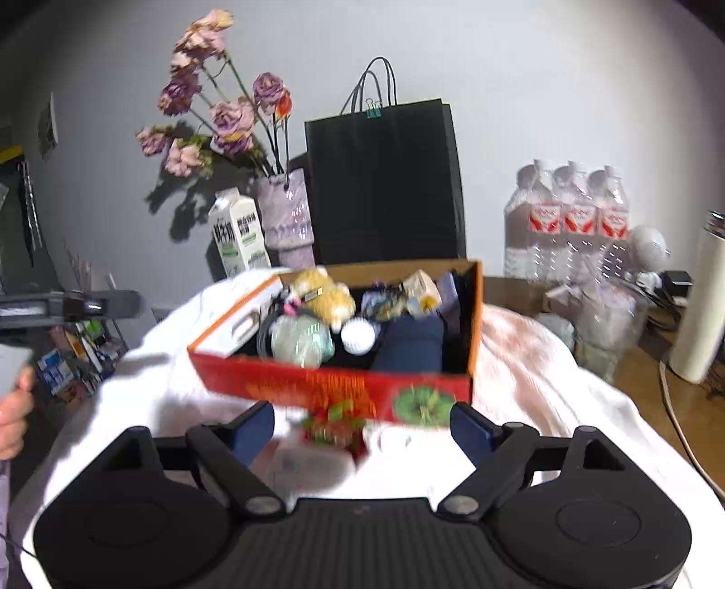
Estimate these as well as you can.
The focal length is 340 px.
The range from the camera to the navy pouch at pixel x=408, y=345 is 33 cm.
The range from the camera to the surface at x=490, y=354 is 36 cm.
The distance of the navy pouch at pixel x=408, y=345 from the surface at x=163, y=183 is about 94 cm.
Of the white ball at pixel x=358, y=338 and the surface at x=339, y=153, the one farther from the camera is the surface at x=339, y=153.
The Euclidean distance from the white ball at pixel x=358, y=338 to the surface at x=403, y=494 measures 20 cm.
Of the surface at x=221, y=199 and the surface at x=476, y=111, the one nearer the lens is the surface at x=476, y=111.
The nearer to the camera, of the surface at x=403, y=494 and the surface at x=165, y=246, is the surface at x=403, y=494.
The distance from the camera to the surface at x=163, y=183 is 83 cm.
